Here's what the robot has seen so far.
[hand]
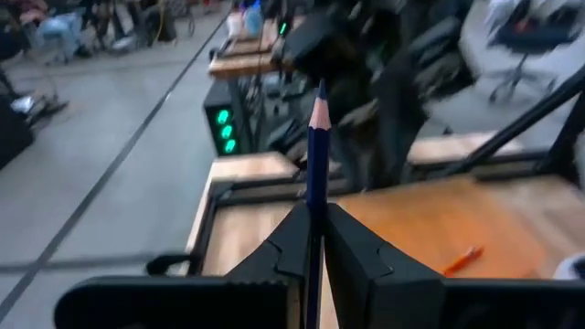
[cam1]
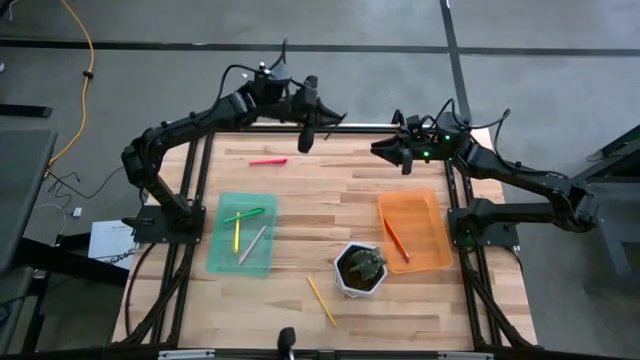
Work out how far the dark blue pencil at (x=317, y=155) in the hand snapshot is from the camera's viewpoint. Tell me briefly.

It's about 3.8 inches away.

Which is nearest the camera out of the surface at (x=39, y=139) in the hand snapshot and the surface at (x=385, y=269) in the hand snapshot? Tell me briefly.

Should be the surface at (x=385, y=269) in the hand snapshot.

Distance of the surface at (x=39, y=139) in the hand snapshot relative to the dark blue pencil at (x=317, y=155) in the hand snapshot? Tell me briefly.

Straight line: 157.0 inches.

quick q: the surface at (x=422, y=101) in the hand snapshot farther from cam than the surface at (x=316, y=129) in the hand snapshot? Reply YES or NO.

YES

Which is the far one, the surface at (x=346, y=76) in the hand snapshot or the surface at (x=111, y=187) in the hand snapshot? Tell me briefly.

The surface at (x=111, y=187) in the hand snapshot sits farther back.

